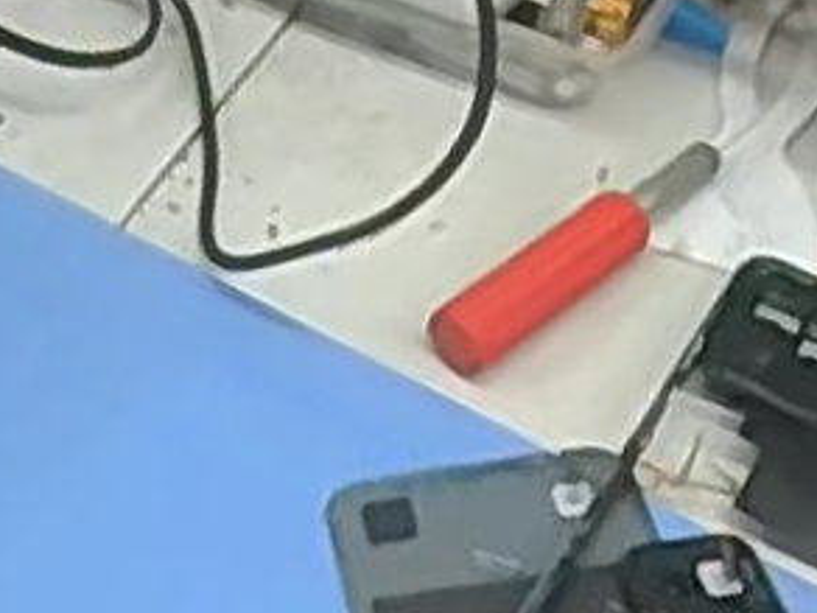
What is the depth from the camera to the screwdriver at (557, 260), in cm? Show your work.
Edge pixels: (438, 357), (717, 148)
Real size across the view ≈ 9.2 cm
Size in the image = √((717 - 438)² + (357 - 148)²) = 349 px
Focal length ≈ 1980 px
Depth = focal length × real size / size in the image = 1980 × 9.2 / 349 = 52.2 cm
